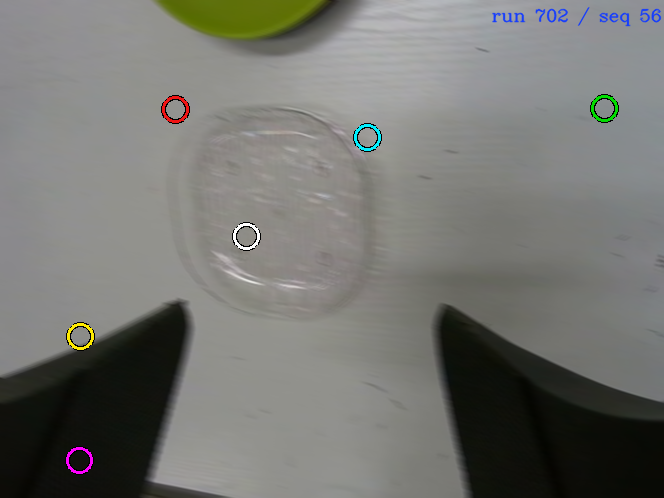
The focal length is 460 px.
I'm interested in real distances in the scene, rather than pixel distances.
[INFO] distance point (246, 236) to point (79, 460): 256 mm
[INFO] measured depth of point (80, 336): 417 mm
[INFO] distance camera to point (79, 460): 83 mm
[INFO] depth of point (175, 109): 319 mm
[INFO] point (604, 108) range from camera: 247 mm
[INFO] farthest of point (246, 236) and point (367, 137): point (246, 236)
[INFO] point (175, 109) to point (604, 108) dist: 269 mm
